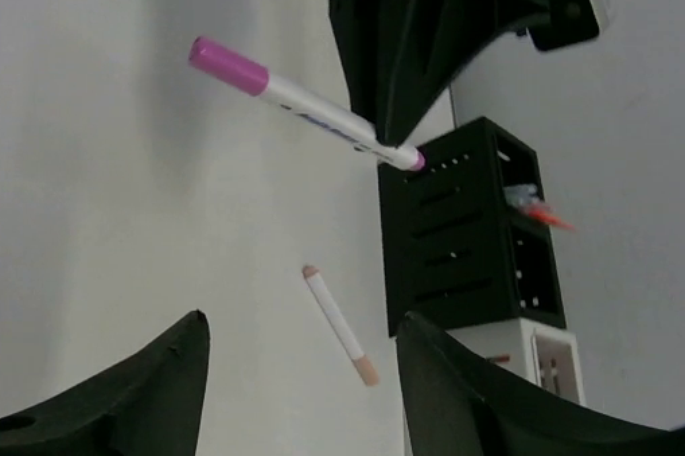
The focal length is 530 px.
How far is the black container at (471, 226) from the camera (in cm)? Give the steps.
Real size ≈ 18.9 cm
Opposite edges: (463, 125), (476, 325)
Size in pixels = √((476 − 463)² + (325 − 125)²) = 200 px
Distance from the camera = focal length × real size / size in pixels = 530 × 18.9 / 200 = 50.1 cm
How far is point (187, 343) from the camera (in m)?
0.124
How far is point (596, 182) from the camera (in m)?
0.649
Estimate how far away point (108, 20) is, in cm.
38.9
